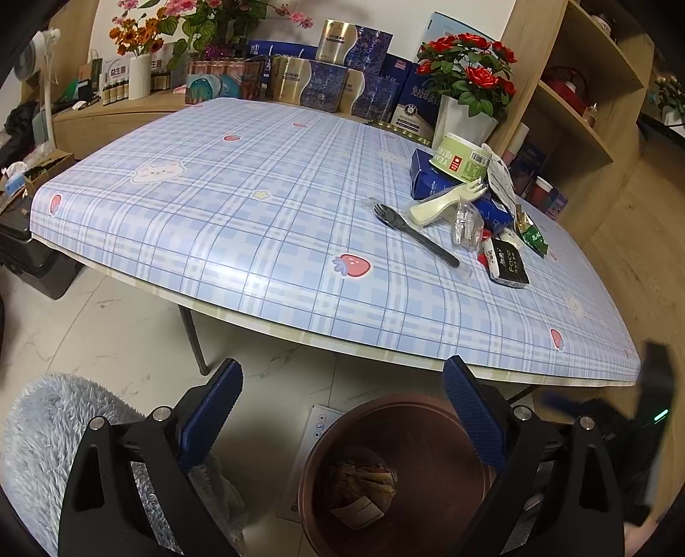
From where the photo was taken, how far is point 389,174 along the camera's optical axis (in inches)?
14.32

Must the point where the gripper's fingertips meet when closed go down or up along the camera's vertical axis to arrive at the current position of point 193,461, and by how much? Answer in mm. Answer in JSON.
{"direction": "down", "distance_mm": 18}

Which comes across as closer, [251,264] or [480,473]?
[251,264]

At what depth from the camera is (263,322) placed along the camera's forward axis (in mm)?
182

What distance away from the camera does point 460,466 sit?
0.969 ft

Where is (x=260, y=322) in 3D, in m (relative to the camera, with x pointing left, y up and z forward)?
(0.058, -0.027, 0.182)

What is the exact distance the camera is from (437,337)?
0.20 metres

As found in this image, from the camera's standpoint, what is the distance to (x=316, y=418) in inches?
20.53

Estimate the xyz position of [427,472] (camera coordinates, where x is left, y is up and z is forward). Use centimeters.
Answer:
(-15.1, -32.8, 35.6)

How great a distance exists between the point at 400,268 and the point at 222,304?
0.14 meters

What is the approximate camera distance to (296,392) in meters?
0.60

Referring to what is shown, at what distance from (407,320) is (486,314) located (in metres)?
0.08

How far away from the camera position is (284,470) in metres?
0.46

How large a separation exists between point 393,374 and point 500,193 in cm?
54.8

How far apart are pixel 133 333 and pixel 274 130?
0.62 meters

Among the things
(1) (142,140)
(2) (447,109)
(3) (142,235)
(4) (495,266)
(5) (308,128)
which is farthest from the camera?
(2) (447,109)

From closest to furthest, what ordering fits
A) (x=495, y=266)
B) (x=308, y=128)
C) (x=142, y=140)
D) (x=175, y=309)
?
(x=495, y=266) → (x=142, y=140) → (x=308, y=128) → (x=175, y=309)

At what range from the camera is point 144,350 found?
0.53 meters

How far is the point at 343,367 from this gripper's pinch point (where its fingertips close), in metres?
0.58

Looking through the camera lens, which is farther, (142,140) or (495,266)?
(142,140)

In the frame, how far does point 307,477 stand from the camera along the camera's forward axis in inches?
8.35

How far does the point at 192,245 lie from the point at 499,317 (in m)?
0.27

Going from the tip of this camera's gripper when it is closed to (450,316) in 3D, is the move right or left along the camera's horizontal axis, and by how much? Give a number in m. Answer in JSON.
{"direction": "right", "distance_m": 0.090}

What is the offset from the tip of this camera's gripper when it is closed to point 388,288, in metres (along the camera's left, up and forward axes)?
(-0.036, 0.032, 0.068)

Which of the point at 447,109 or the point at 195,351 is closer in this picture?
the point at 195,351

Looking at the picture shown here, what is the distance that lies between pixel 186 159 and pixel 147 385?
536 millimetres

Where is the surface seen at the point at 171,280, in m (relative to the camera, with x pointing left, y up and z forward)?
(0.130, 0.003, 0.172)
